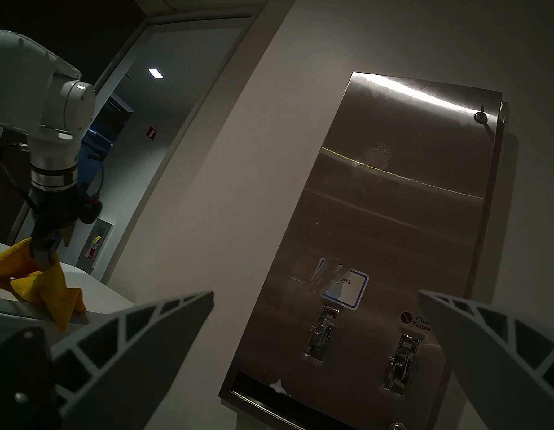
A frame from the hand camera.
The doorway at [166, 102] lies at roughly 3.56 m from the camera.
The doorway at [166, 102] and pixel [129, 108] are 0.90 m apart.
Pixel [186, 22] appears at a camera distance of 1.71 m.
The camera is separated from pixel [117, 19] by 1.64 m.
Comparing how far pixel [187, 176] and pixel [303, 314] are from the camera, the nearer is pixel [303, 314].
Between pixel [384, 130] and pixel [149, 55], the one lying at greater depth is pixel [149, 55].
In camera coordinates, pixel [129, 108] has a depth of 4.10 m.
